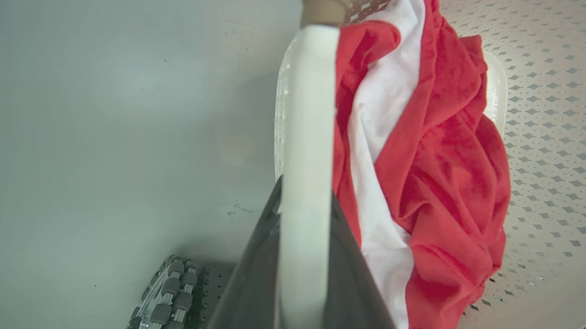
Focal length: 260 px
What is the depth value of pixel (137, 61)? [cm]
Approximately 33.2 centimeters.
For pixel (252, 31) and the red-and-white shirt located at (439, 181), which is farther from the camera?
Pixel (252, 31).
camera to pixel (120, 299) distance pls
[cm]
Approximately 39.4 centimeters.
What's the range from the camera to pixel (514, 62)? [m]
Approximately 0.217 meters.
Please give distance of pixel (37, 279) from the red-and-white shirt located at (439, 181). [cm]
Approximately 50.9 centimeters.
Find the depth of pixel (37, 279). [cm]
Approximately 35.4 centimeters.
